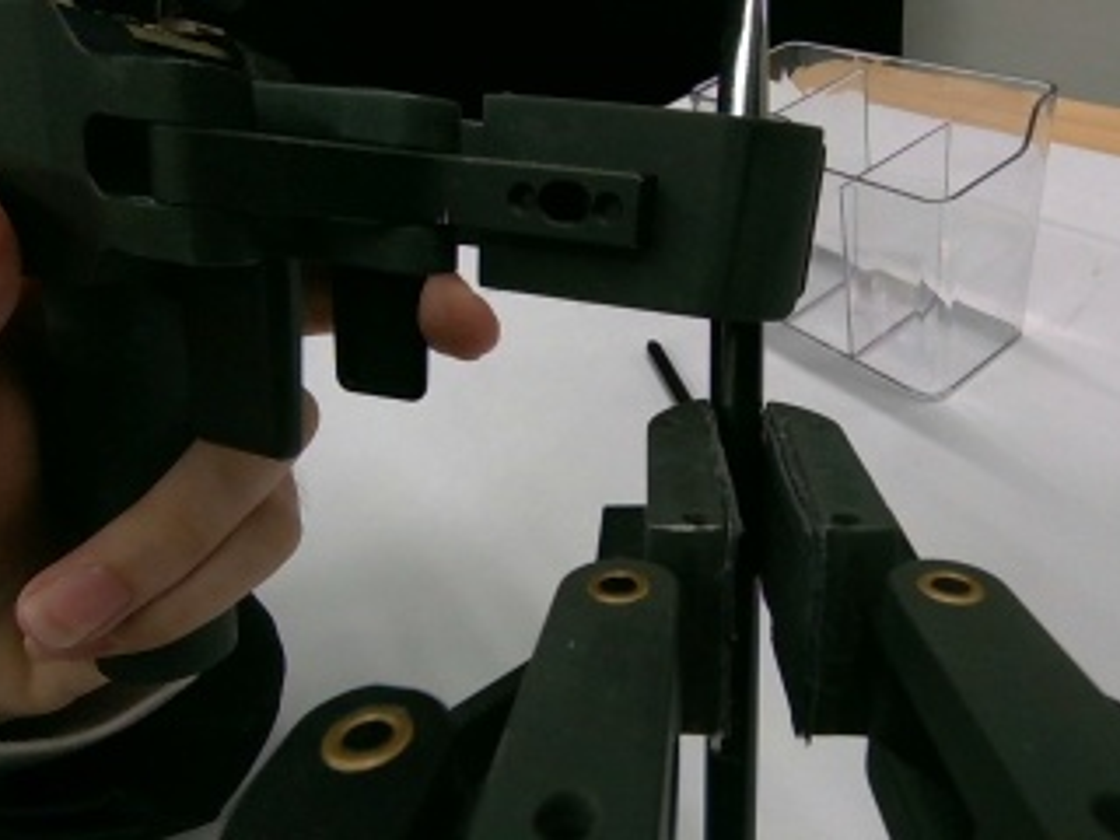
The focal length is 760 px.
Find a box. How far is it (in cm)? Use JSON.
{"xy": [911, 229], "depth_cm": 25.2}
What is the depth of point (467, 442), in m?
0.335
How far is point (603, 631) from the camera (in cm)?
6.2
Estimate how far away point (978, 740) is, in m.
0.051
